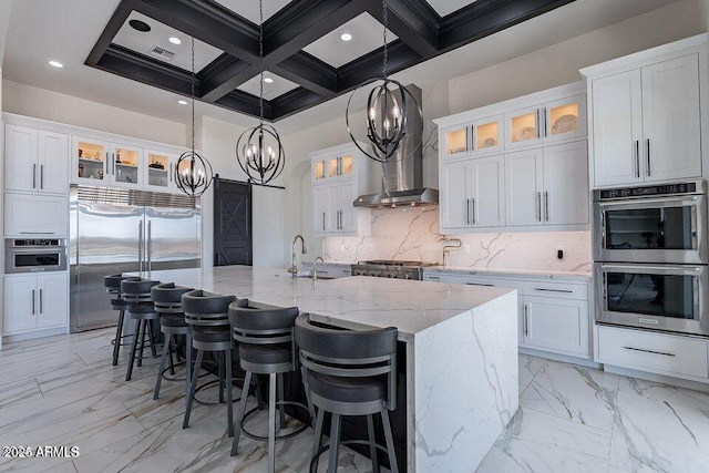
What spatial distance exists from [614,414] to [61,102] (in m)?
7.42

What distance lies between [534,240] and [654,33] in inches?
90.1

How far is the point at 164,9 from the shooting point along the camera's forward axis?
3.11 meters

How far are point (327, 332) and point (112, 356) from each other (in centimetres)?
348

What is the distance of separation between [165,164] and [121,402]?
13.3 ft

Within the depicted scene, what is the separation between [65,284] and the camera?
4609 millimetres

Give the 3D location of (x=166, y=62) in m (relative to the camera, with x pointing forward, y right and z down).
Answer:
(4.52, -2.47, -2.29)

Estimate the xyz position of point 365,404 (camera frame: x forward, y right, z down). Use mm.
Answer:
(1446, 44, 707)

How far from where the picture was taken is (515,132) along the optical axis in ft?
12.8

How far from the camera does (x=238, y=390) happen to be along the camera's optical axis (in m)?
2.86

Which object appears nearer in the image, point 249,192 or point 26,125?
point 26,125

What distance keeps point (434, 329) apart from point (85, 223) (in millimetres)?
5232

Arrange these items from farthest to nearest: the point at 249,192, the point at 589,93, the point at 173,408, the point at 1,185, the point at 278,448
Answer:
1. the point at 249,192
2. the point at 1,185
3. the point at 589,93
4. the point at 173,408
5. the point at 278,448

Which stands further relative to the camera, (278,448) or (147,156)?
(147,156)

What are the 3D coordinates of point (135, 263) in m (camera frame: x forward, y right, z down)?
(5.15, -3.27, 0.40)

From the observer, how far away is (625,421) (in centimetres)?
231

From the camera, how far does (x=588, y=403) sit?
256 centimetres

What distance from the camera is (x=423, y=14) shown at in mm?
3492

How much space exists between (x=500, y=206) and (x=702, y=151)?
1696mm

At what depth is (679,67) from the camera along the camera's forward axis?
2.79m

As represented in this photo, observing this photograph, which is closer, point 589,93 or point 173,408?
point 173,408

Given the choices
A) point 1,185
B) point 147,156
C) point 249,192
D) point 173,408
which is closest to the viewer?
point 173,408

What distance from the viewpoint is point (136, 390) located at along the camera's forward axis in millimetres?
2846
